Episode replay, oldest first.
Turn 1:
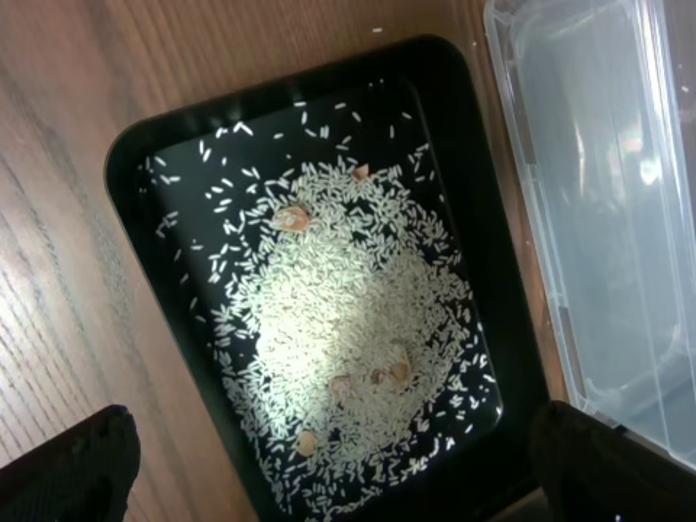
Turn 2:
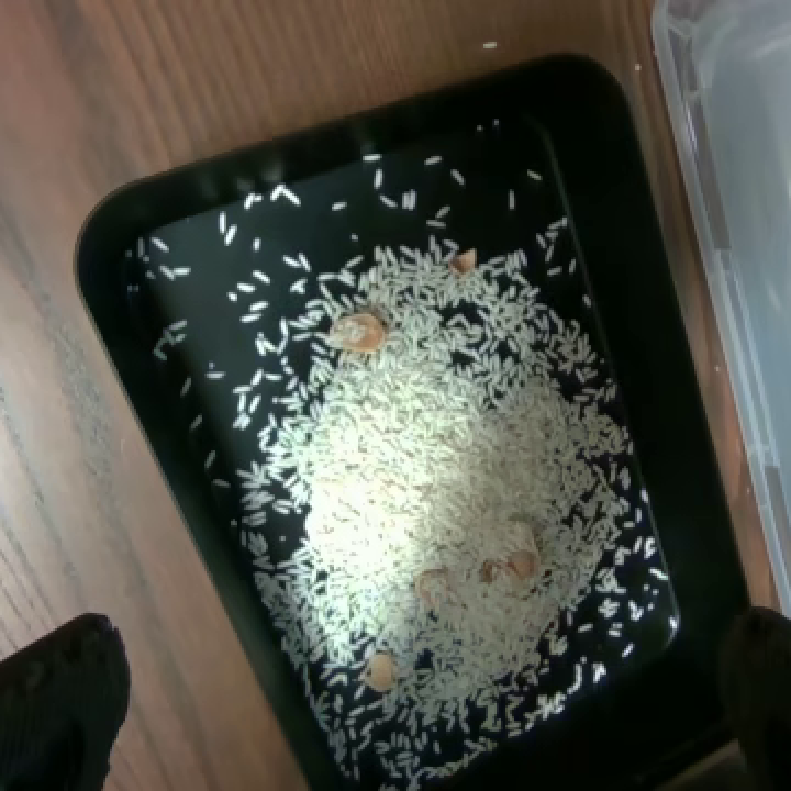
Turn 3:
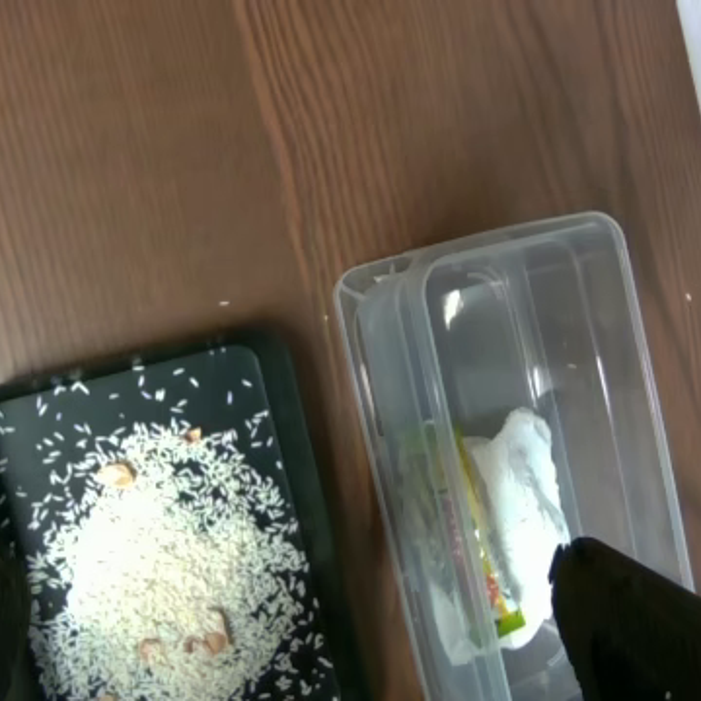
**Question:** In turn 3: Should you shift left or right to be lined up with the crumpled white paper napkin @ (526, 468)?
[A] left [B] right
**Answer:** B

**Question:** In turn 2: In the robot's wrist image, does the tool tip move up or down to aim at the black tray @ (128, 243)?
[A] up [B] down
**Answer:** A

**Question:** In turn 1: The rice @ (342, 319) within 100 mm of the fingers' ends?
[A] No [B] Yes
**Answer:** A

